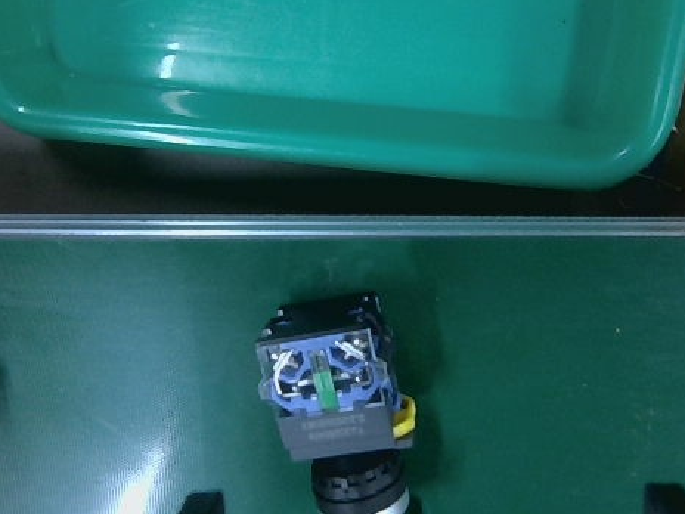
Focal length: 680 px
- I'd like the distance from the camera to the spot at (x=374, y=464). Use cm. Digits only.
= 20.9
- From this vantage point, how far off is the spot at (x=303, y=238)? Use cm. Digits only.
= 21.1
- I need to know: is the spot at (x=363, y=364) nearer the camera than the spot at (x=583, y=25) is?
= Yes.
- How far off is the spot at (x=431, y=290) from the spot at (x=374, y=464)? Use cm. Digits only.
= 5.6
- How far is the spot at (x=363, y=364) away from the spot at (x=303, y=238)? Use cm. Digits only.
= 4.3
